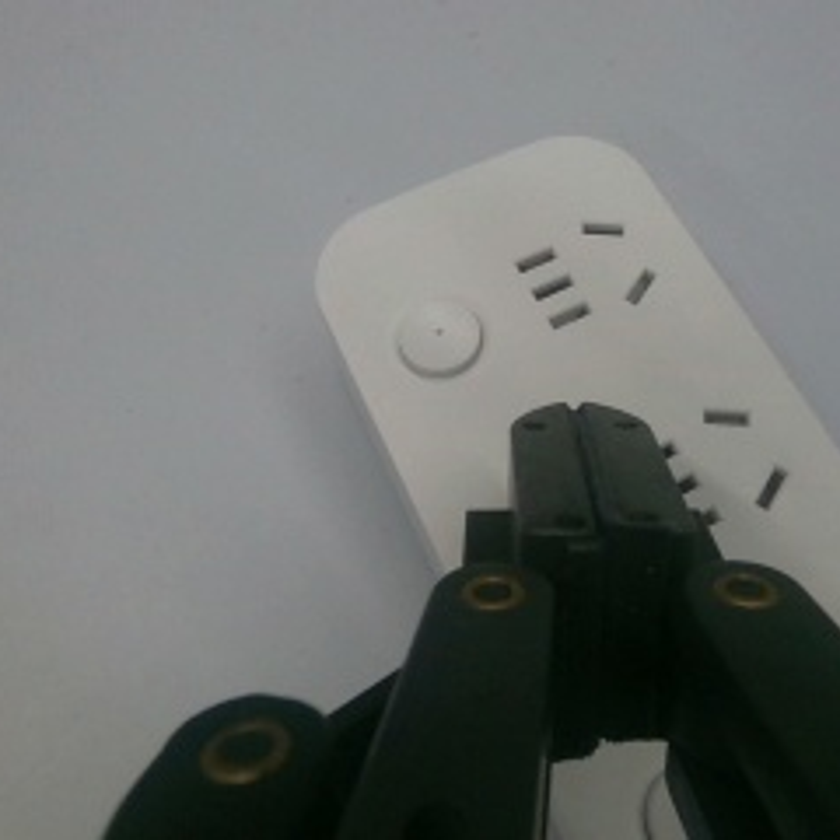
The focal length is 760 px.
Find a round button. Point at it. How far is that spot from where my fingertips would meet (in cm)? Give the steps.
Where the fingertips would meet: pixel (552, 463), depth: about 11.2 cm
Round button: pixel (442, 341), depth: about 13.0 cm
Ahead = object depth - fingertip depth = 13.0 - 11.2 = 1.8 cm
Right of the fingertips: about -1.7 cm
Down from the fingertips: about -2.0 cm
Total distance = sqrt(ahead^2 + right^2 + down^2) = sqrt(1.8^2 + (-1.7)^2 + (-2.0)^2) = 3.2 cm
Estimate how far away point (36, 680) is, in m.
0.140
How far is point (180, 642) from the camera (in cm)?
14.3
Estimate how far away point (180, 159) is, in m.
0.183
